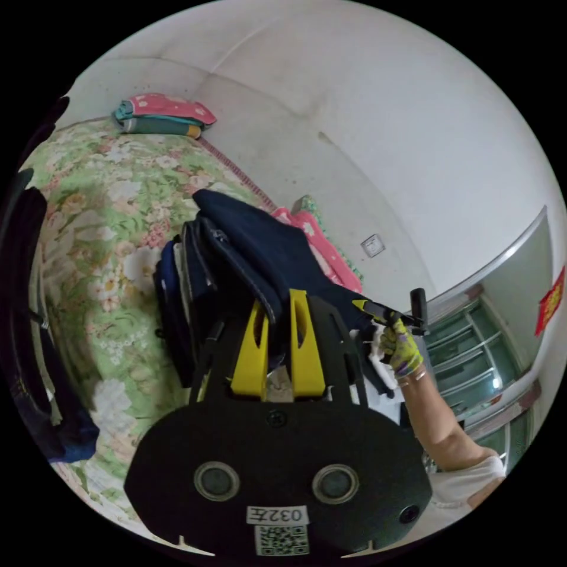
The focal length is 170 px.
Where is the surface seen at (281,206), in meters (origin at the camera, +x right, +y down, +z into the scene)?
(-0.011, -0.438, 0.895)

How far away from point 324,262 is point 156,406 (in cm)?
79.3

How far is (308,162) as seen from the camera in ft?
2.389

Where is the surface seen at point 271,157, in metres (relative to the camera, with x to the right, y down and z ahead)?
(-0.071, -0.703, 0.784)

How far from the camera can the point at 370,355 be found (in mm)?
672

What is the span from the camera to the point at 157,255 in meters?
0.337

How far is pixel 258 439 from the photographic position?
38mm

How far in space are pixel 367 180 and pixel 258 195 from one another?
1.956ft

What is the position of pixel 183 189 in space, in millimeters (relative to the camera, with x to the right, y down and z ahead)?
(-375, -353, 505)

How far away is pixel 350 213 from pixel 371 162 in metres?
0.284

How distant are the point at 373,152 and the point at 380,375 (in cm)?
108.8

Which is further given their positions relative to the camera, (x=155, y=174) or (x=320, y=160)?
(x=320, y=160)

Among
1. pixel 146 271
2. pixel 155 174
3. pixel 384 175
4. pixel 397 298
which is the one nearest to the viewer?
pixel 146 271

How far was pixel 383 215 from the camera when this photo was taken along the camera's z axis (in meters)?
0.701

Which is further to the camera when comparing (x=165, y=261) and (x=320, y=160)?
(x=320, y=160)

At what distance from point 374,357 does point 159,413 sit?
0.803 m

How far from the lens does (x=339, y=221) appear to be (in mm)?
809

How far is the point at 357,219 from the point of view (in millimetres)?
767

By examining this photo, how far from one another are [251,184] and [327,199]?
0.462 metres

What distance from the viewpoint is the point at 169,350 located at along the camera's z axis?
0.261 metres

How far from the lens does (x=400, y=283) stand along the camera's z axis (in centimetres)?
80.0

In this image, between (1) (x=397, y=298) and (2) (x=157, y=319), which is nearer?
(2) (x=157, y=319)

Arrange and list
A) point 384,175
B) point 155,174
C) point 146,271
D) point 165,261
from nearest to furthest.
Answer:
point 165,261 < point 146,271 < point 155,174 < point 384,175
